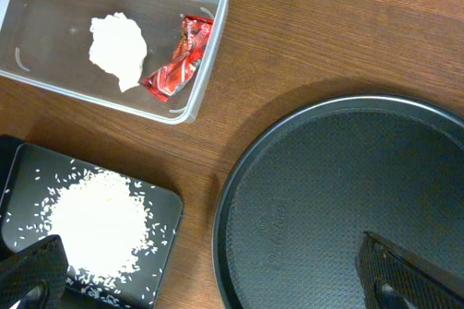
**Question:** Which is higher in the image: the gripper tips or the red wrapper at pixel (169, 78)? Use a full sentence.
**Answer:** In the image, the red wrapper at pixel (169, 78) appears higher than the gripper tips.

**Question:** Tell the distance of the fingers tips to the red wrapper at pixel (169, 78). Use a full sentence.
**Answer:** The red wrapper at pixel (169, 78) is located 0.308m from the end effector's fingertips.

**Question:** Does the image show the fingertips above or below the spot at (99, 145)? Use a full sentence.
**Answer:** In the image, the fingertips are below the spot at (99, 145).

